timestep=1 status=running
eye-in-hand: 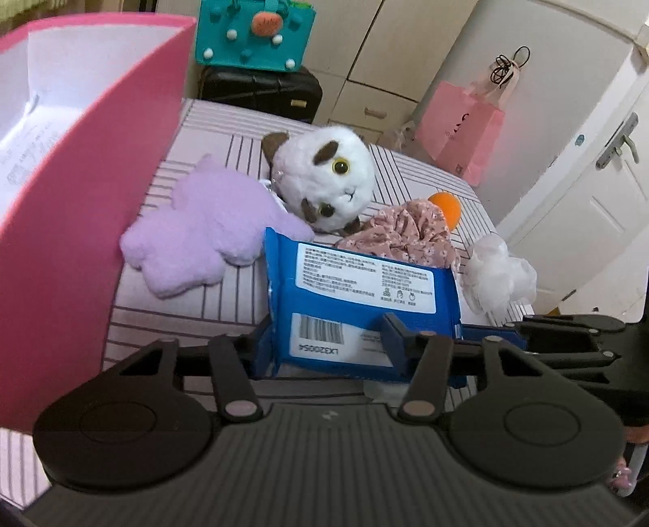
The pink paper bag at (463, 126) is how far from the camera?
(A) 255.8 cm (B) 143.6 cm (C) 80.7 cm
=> C
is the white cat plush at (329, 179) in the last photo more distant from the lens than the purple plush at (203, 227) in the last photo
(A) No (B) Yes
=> B
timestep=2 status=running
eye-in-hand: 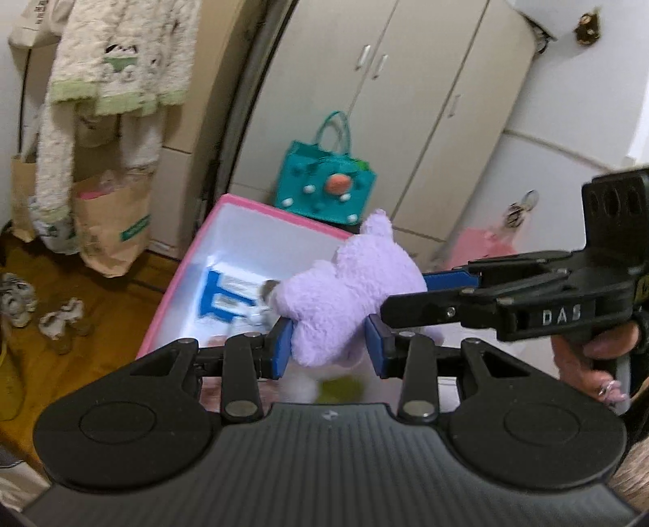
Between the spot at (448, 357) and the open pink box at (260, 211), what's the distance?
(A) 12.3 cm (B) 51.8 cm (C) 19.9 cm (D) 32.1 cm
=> D
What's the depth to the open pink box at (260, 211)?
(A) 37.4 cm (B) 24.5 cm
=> A
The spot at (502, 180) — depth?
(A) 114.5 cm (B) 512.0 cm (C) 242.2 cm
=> A
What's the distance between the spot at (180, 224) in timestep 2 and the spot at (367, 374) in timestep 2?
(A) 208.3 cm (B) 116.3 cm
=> B
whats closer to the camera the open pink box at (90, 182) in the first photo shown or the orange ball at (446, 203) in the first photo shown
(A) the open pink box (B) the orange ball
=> A
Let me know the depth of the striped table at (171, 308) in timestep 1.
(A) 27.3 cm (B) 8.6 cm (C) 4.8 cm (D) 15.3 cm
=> D
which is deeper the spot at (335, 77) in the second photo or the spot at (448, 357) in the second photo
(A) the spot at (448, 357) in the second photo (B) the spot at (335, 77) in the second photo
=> B
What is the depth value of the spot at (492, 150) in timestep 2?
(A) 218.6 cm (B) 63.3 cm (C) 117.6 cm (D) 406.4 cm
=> C
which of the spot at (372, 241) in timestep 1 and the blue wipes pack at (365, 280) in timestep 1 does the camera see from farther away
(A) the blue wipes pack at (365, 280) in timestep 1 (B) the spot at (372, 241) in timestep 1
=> B
